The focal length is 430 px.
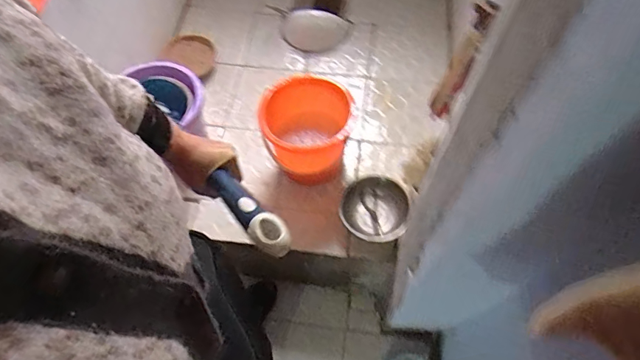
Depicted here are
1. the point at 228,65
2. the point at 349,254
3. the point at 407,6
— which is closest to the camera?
the point at 349,254

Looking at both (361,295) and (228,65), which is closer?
(361,295)

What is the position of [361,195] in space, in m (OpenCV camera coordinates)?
(0.114, 0.041, 1.179)

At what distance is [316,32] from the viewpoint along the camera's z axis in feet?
4.825

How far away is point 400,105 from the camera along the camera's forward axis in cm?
136.2

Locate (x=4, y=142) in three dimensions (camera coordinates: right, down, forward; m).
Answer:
(-0.145, -0.017, 0.199)

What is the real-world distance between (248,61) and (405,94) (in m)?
0.543

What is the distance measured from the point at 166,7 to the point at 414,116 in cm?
87.9

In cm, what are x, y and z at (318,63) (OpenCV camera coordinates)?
(-0.6, -39.3, 145.2)

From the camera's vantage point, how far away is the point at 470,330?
1.122m

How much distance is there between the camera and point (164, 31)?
1.429m

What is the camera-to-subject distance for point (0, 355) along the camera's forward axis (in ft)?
0.527

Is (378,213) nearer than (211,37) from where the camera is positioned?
Yes

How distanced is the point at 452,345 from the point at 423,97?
0.721m

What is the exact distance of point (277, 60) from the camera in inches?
57.67

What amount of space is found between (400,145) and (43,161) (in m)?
1.142

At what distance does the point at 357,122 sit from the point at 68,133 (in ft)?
3.870

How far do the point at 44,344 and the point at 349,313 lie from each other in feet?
3.856

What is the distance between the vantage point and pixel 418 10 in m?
1.579

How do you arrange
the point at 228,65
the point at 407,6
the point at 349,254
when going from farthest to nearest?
the point at 407,6
the point at 228,65
the point at 349,254

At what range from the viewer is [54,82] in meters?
0.233

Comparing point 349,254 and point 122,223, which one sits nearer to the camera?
point 122,223

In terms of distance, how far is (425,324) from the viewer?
1203 millimetres
